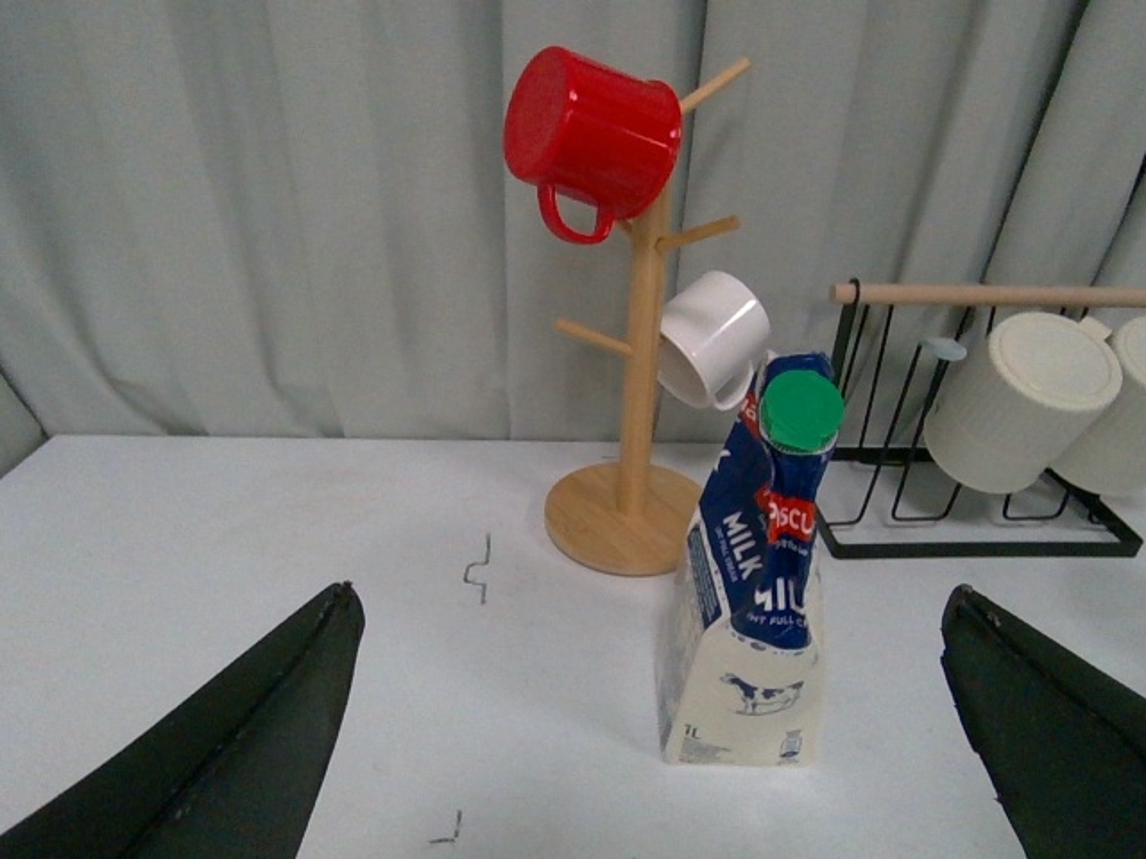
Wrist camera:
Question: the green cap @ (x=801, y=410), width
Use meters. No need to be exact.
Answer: About 0.03 meters.

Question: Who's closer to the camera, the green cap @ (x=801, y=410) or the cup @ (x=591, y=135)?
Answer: The green cap.

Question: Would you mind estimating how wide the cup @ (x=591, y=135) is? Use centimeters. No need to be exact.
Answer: About 9 centimeters.

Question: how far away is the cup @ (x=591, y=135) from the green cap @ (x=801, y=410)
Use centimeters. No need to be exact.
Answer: About 18 centimeters.

